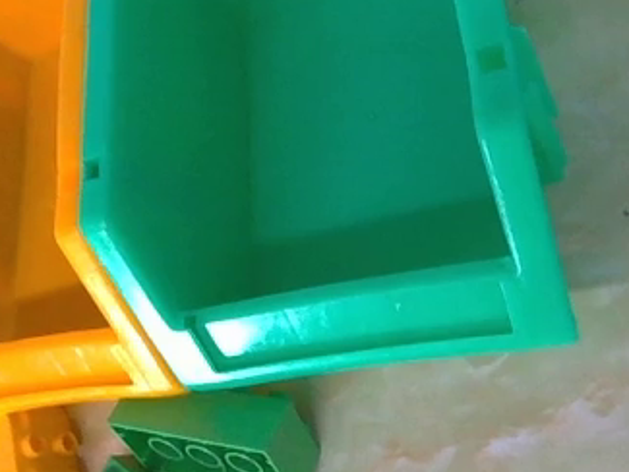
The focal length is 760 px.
Q: Is the distance from the camera to the spot at pixel (604, 258) smaller than the distance from the camera to the spot at pixel (227, 138)?
A: yes
Q: I'd like to know which is nearer the camera: the spot at pixel (279, 194) or the spot at pixel (616, 101).
A: the spot at pixel (616, 101)
Q: How far is the spot at pixel (587, 264) from me, looking through this camera? I need it in cm.
A: 22.5 cm
